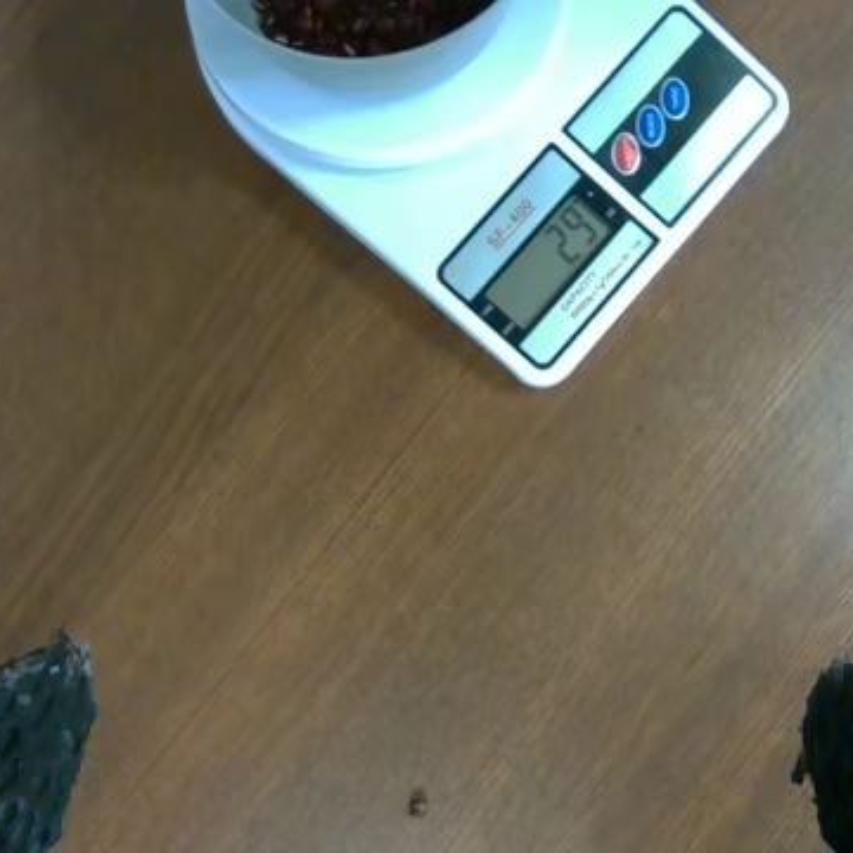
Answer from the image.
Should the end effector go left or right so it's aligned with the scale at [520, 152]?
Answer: That's right.
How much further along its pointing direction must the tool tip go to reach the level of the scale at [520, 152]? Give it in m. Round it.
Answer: 0.23 m from the fingertips.
